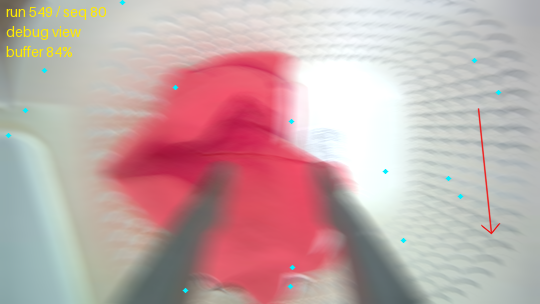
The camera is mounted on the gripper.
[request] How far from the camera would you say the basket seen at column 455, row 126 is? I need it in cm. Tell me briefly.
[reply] Maybe 17.7 centimeters.
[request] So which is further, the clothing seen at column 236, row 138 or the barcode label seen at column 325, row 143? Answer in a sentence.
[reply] The barcode label is deeper.
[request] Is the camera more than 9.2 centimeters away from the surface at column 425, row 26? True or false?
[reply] True
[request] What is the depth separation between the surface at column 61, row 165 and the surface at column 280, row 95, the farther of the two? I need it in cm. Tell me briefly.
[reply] Around 10.0 centimeters, I think.
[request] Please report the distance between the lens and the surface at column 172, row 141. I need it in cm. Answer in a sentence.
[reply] It's 14.9 centimeters away.
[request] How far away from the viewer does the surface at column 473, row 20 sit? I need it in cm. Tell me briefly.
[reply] 13.5 centimeters from the camera.
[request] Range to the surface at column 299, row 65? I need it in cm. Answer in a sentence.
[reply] I'd estimate 21.4 centimeters.
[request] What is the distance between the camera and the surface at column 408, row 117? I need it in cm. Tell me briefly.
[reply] About 21.9 centimeters.
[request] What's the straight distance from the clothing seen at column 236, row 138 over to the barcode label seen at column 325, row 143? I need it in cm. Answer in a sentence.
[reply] I get 10.0 centimeters.
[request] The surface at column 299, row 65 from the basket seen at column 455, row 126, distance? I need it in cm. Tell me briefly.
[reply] About 15.6 centimeters, straight-line.
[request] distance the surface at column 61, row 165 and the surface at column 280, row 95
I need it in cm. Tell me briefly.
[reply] About 16.4 centimeters.
